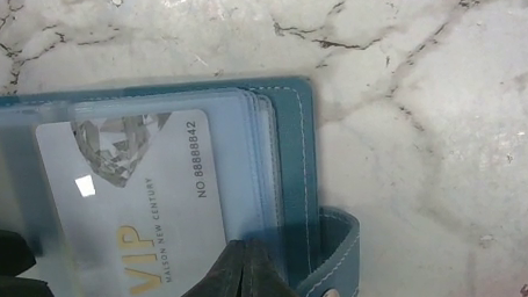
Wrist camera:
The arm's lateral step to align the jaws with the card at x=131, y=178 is 4 cm to the left.
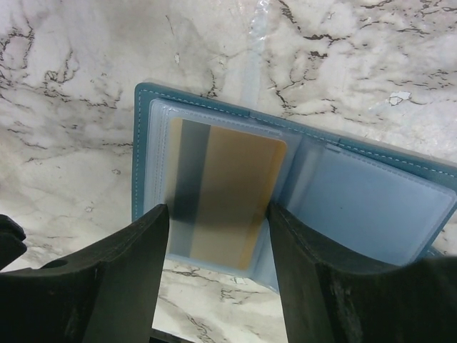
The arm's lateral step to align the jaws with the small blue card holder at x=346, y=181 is 6 cm to the right.
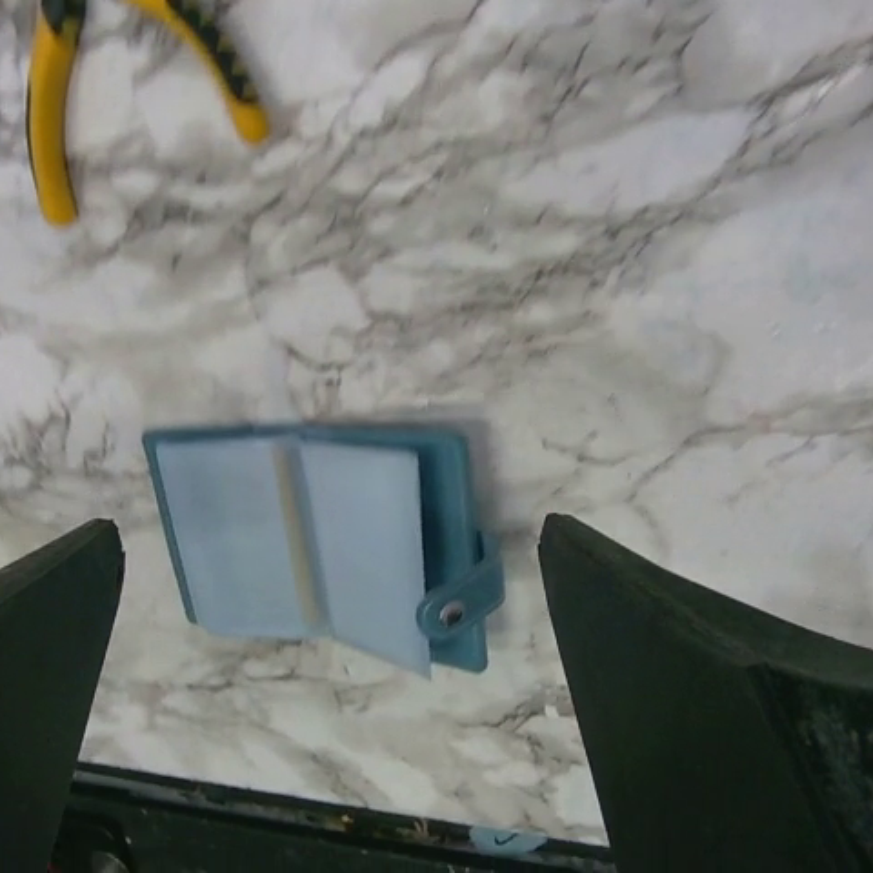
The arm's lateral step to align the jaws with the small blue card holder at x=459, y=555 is 5 cm to the right.
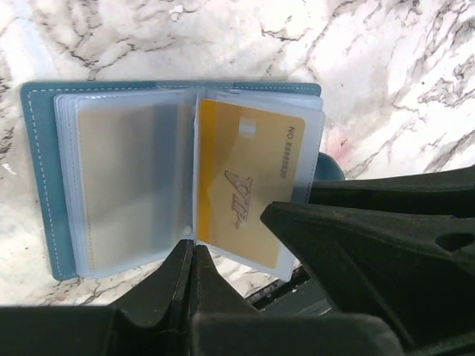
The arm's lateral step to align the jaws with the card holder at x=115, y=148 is 4 cm to the left.
